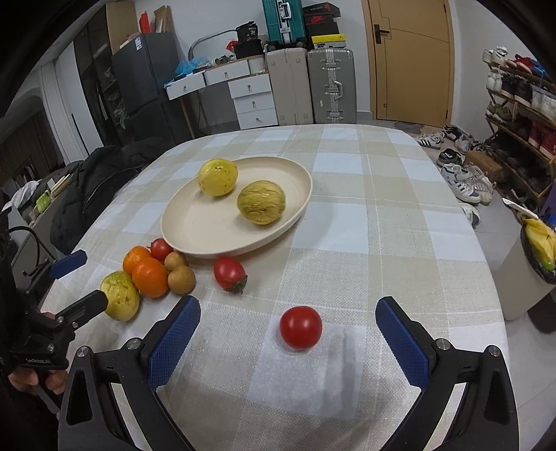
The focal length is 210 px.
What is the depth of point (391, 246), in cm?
19.5
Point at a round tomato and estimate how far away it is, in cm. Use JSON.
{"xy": [300, 327], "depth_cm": 12.9}
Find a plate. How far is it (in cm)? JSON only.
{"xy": [195, 239], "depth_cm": 23.7}
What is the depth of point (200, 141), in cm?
53.4
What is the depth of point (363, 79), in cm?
152.1
